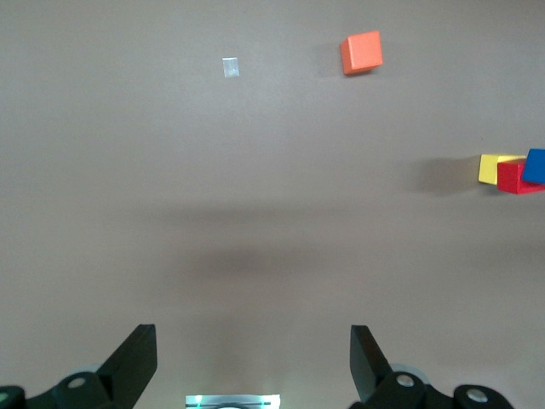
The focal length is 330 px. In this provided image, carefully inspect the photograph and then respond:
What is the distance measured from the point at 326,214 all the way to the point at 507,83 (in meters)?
0.39

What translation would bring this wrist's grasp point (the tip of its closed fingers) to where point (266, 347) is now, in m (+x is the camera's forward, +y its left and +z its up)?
(0.502, 0.006, -0.219)

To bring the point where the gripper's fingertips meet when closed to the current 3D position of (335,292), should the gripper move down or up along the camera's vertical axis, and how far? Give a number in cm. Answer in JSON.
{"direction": "down", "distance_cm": 10.4}

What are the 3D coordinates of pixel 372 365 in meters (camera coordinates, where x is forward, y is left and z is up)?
(0.116, -0.034, -0.056)

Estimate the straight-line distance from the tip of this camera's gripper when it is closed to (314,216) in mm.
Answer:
455

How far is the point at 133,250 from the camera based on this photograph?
60.3 cm

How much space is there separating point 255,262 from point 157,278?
0.19 meters

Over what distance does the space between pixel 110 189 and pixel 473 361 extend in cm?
81.4

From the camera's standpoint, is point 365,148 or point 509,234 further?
point 509,234

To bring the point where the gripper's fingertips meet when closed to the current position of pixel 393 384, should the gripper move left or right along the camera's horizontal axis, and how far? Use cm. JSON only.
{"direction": "right", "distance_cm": 4.8}

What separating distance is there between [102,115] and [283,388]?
63.4 cm

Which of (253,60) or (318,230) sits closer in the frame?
(253,60)

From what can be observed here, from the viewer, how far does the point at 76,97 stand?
0.54 metres

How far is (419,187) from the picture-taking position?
0.61 m

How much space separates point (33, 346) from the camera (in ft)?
2.08

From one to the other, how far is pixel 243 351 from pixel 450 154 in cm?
54.8

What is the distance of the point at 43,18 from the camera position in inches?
20.01

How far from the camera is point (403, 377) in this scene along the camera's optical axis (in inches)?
4.08

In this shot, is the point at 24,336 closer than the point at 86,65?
No

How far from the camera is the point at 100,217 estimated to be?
585 millimetres

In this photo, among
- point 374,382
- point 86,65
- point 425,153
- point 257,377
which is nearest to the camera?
point 374,382

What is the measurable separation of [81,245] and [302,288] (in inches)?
16.42

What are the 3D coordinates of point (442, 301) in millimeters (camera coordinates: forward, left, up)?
(667, -340, -189)

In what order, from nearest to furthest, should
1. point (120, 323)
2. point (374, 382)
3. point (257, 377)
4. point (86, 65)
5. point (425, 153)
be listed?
point (374, 382) < point (86, 65) < point (425, 153) < point (120, 323) < point (257, 377)

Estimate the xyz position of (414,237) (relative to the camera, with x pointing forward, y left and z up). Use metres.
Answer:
(0.631, -0.267, -0.056)

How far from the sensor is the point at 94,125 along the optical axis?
1.800ft

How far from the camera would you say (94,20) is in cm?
51.3
